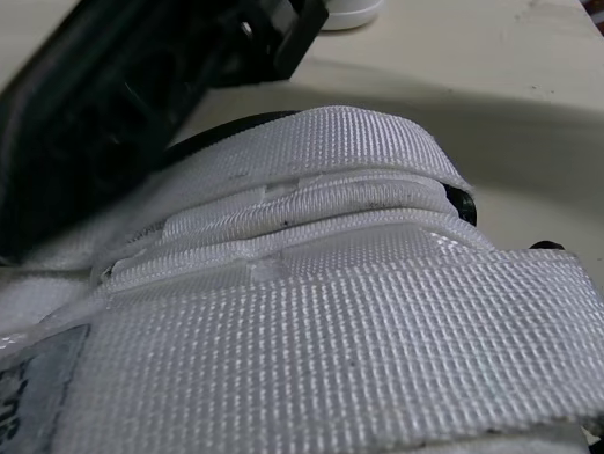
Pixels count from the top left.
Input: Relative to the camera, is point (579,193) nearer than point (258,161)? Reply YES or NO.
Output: NO.
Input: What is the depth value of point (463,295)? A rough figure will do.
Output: About 0.06 m.
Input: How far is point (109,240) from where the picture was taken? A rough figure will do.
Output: About 0.08 m.
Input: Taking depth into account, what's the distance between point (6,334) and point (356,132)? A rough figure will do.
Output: About 0.07 m.
